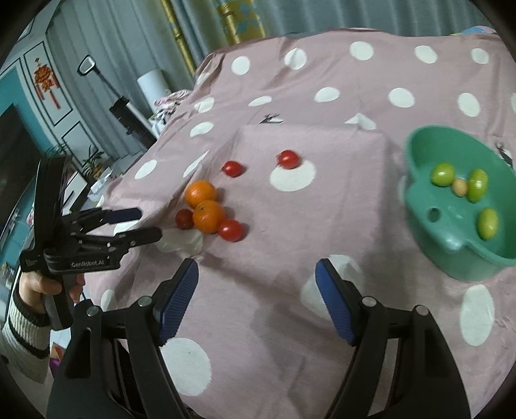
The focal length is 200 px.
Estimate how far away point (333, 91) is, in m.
0.424
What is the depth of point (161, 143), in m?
0.518
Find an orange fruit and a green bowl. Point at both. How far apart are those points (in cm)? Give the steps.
Orange fruit: pixel (208, 214), depth: about 23.9 cm
Green bowl: pixel (427, 202), depth: about 11.3 cm
Offset in the image plane: about 19.4 cm
Depth offset = 23.9 - 11.3 = 12.6 cm
Straight-line distance = sqrt(offset in the image plane^2 + depth offset^2) = sqrt(19.4^2 + 12.6^2) = 23.1 cm
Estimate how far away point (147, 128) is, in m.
1.232
